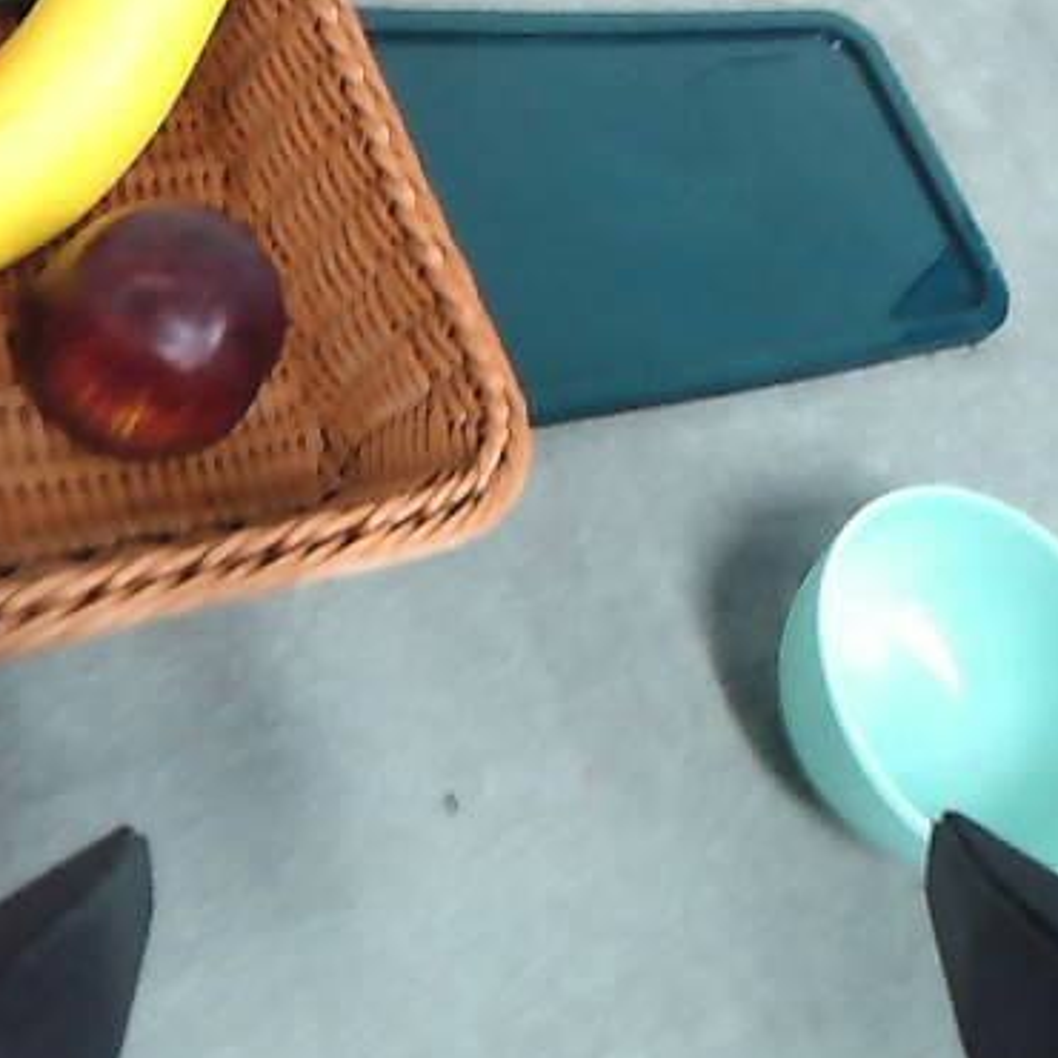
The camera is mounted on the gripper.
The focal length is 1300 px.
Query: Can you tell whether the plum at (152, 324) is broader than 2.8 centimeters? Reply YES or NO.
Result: YES
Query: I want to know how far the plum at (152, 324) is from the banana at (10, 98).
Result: 8.0 centimeters
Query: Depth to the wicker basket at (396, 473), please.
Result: 35.1 centimeters
